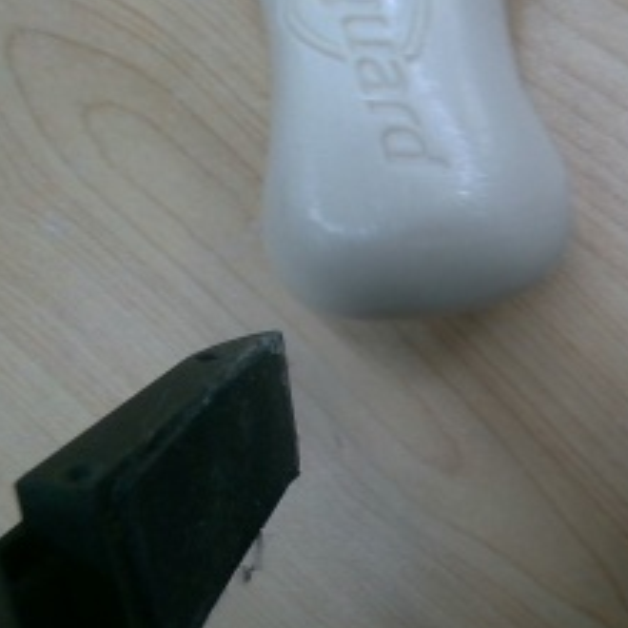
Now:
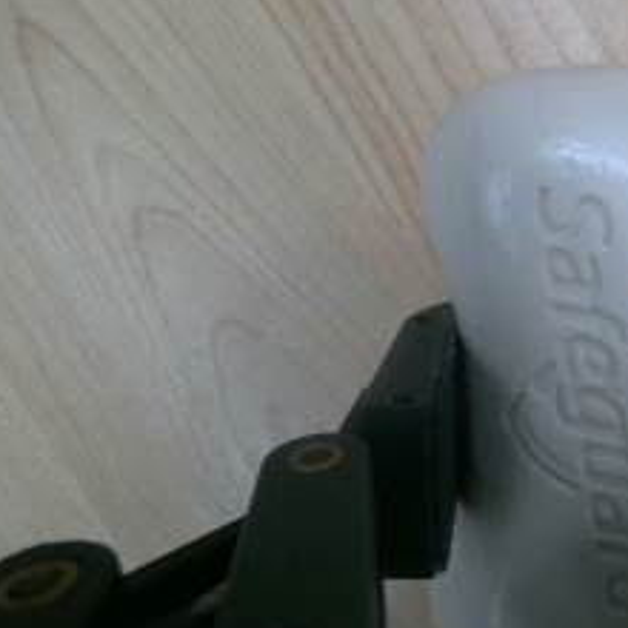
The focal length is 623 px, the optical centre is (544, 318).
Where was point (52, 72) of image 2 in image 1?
out of view
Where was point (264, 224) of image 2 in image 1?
out of view
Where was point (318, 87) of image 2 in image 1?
out of view
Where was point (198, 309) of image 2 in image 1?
out of view
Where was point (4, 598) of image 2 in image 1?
on the gripper
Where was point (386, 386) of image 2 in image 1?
on the gripper
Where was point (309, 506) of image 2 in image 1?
on the gripper
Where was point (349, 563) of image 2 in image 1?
on the gripper
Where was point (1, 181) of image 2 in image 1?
out of view
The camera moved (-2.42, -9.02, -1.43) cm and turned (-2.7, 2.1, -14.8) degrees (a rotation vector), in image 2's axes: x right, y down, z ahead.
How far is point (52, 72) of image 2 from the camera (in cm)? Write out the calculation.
Match in image 1: out of view, so can't triangulate
Depth by eye: about 13.1 cm
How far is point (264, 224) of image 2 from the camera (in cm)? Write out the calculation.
Match in image 1: out of view, so can't triangulate
Depth by eye: about 13.1 cm
